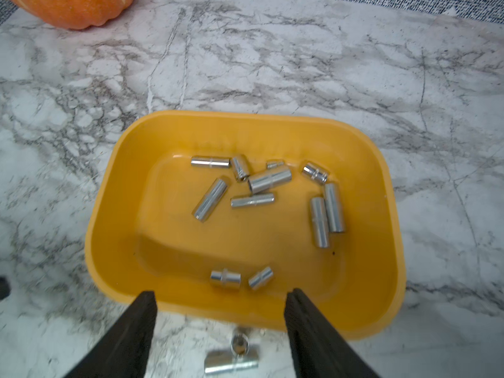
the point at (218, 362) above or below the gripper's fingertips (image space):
below
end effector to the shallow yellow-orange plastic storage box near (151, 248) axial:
11 centimeters
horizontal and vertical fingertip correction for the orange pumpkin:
left by 24 centimeters and up by 16 centimeters
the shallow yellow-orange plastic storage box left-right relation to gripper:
left
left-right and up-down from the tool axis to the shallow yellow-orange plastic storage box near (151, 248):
left by 8 centimeters and down by 7 centimeters
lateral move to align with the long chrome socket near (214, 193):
left by 1 centimeter
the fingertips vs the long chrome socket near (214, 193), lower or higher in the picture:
lower
